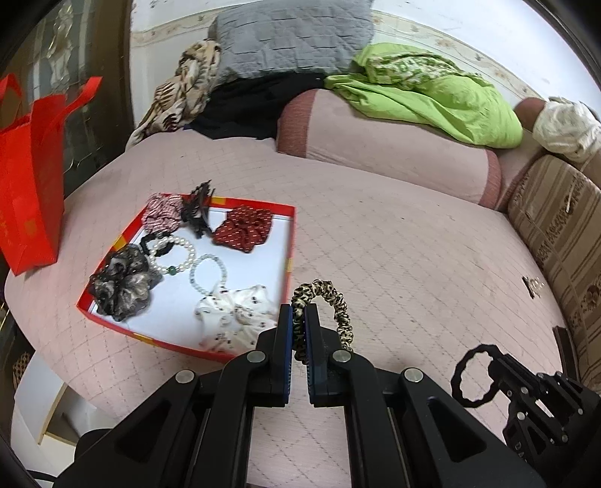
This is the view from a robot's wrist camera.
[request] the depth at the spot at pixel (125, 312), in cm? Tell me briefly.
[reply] Relative to the camera, the spot at pixel (125, 312) sits at a depth of 19.9 cm.
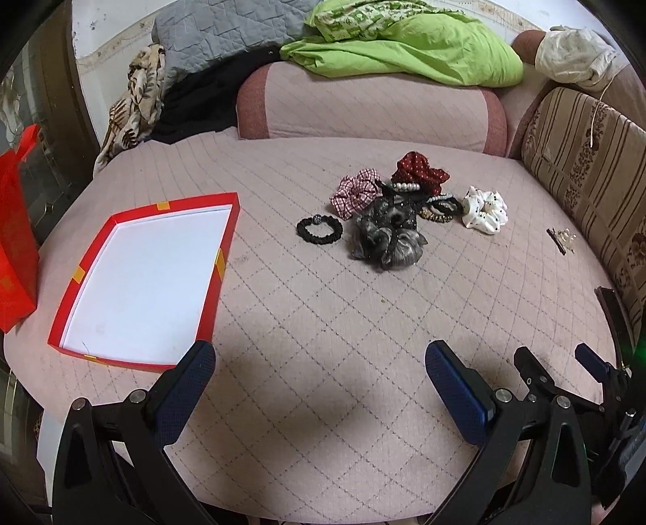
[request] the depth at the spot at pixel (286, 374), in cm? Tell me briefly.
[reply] Relative to the camera, the spot at pixel (286, 374) sits at a depth of 20.3 cm.
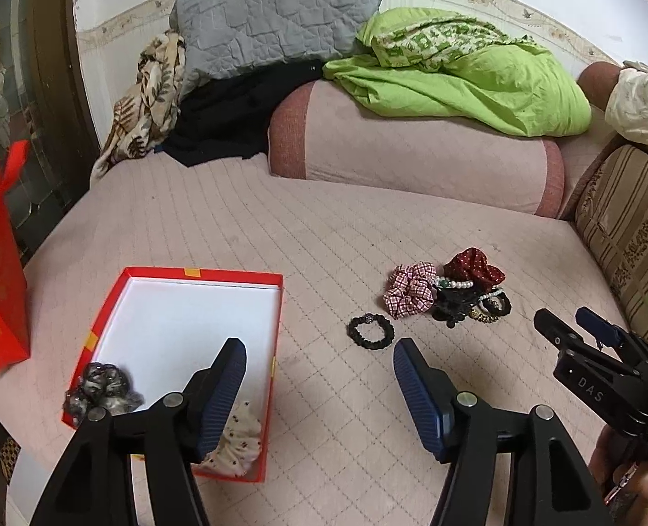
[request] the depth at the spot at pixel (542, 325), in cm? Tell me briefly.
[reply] Relative to the camera, the spot at pixel (542, 325) sits at a depth of 17.1 cm.
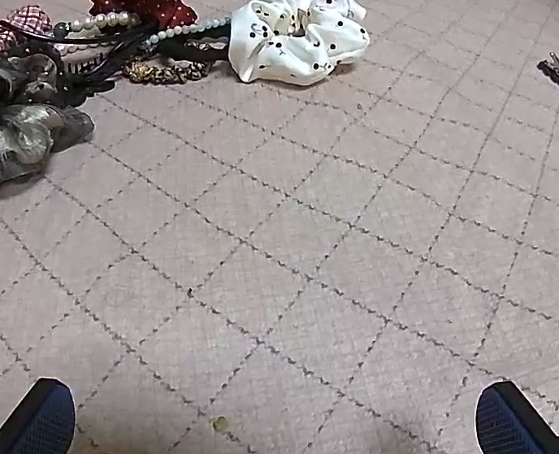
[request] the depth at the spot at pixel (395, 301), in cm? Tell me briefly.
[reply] Relative to the camera, the spot at pixel (395, 301) sits at a depth of 18.3 cm.
